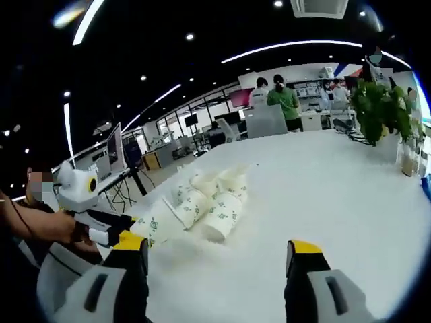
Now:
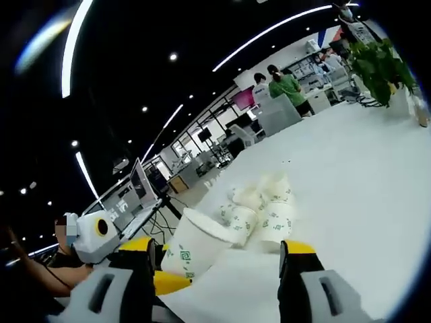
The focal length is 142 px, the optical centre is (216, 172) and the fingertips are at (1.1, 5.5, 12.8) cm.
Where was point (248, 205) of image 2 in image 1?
[203, 191]
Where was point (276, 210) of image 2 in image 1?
[225, 201]
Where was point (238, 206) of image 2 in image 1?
[194, 190]
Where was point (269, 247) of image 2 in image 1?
[207, 233]
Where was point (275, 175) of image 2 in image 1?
[236, 170]
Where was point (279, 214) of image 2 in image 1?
[226, 205]
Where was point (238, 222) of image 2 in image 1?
[189, 204]
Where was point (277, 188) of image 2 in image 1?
[234, 182]
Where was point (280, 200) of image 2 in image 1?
[234, 194]
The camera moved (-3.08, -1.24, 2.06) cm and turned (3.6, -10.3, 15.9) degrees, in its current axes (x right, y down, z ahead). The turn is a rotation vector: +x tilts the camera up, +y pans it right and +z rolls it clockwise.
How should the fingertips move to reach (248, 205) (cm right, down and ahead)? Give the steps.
In image 1: (203, 191)
Lens distortion: too large to triangulate
Depth ≈ 32.4 cm
Right of the camera ≈ 7.7 cm
Down from the camera ≈ 7.8 cm
Offset = (right, down, depth) - fingertips = (7.7, 7.8, 32.4) - (1.1, 5.5, 12.8) = (6.6, 2.3, 19.6) cm
If I closed now, would that point be between the fingertips? no
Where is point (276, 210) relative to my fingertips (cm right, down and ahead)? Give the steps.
In image 1: (225, 201)
Lens distortion: too large to triangulate
Depth ≈ 24.7 cm
Right of the camera ≈ 11.4 cm
Down from the camera ≈ 7.2 cm
Offset = (right, down, depth) - fingertips = (11.4, 7.2, 24.7) - (1.1, 5.5, 12.8) = (10.3, 1.7, 11.9) cm
If I closed now, would that point be between the fingertips? no
